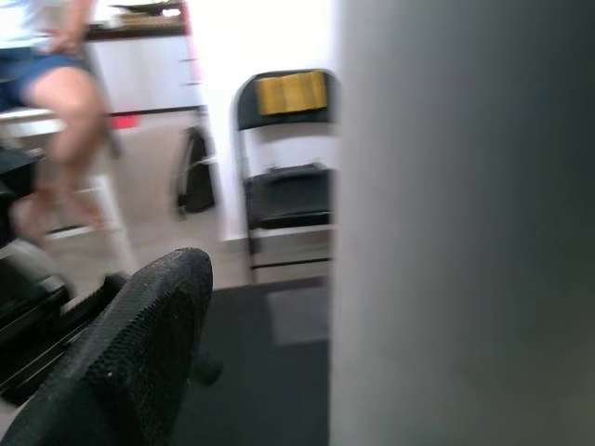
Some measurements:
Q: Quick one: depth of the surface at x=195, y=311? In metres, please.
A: 0.080 meters
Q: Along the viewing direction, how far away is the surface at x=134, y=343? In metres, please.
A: 0.062 meters
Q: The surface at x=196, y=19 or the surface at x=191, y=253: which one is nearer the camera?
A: the surface at x=191, y=253
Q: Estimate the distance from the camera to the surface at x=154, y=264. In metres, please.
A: 0.080 meters
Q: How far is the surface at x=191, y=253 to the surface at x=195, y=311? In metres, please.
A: 0.016 meters
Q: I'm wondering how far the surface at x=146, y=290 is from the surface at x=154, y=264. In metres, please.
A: 0.009 meters
